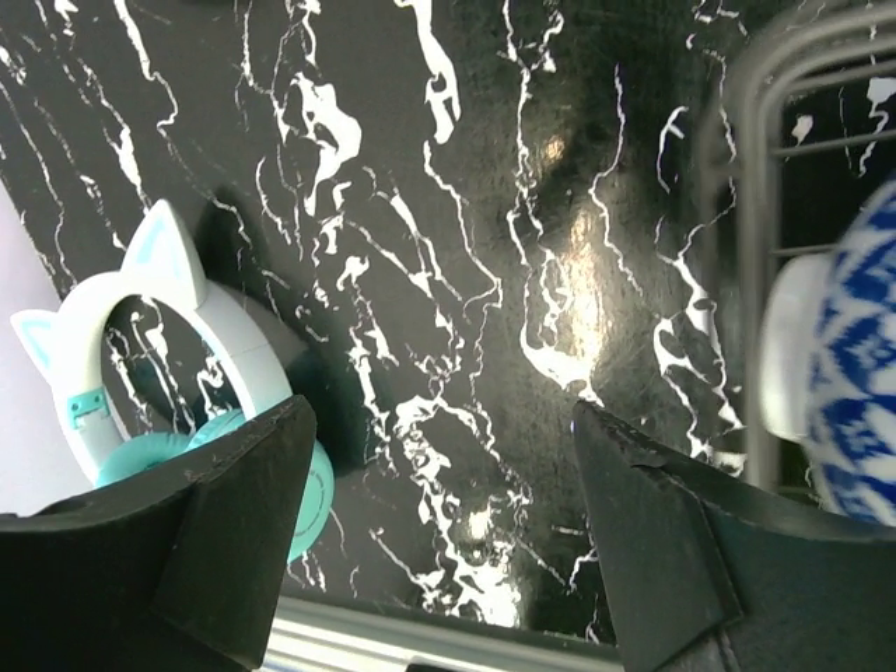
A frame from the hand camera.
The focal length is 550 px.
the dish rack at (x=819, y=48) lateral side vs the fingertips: Right.
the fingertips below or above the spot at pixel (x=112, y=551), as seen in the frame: Above.
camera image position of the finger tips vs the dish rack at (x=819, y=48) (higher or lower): Lower.
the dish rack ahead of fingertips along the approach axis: 3.5 inches.
